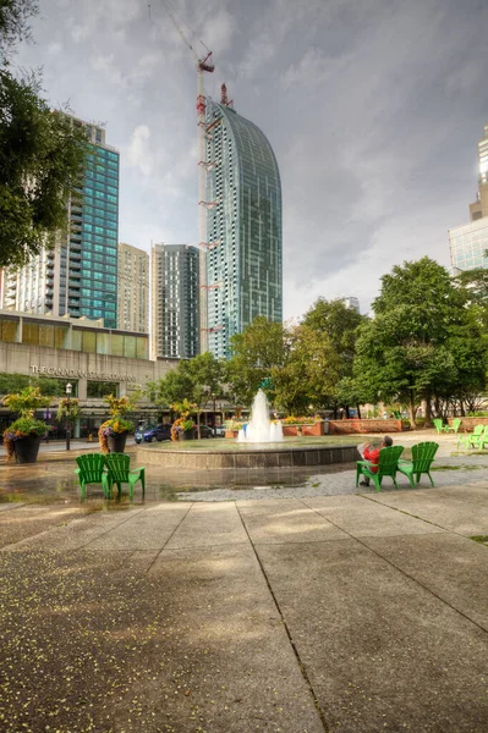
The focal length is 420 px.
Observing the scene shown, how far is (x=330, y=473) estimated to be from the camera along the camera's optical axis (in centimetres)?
1209

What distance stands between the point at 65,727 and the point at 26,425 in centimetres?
1739

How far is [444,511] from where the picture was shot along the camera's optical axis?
22.2 ft

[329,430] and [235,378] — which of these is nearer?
[329,430]

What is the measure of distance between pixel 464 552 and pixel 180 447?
543 inches

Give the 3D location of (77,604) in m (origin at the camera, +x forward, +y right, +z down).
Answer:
(3.60, -1.44, 2.06)

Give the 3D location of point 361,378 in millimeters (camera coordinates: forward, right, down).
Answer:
(38688, 10917, 1080)

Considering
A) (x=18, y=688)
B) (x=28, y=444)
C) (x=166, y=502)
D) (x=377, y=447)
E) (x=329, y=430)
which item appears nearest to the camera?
(x=18, y=688)

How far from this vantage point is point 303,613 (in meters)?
3.33

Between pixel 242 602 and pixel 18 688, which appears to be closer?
pixel 18 688

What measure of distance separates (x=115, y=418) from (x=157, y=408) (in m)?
44.3

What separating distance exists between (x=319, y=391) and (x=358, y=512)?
35257mm

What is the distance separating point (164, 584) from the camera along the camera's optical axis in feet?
13.1

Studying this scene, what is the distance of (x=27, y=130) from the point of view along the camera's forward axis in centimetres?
1172

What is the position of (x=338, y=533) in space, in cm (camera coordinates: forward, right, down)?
(562, 127, 226)

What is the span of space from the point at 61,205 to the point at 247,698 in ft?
46.8

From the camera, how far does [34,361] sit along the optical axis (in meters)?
51.7

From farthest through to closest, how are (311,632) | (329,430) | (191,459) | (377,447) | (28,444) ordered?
(329,430) > (28,444) > (191,459) > (377,447) > (311,632)

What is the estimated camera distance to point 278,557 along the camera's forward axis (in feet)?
15.4

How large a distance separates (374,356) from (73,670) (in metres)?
38.6

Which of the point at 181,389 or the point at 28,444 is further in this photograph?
the point at 181,389

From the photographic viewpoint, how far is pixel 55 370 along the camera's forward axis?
5353 cm

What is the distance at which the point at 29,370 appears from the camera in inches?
2003
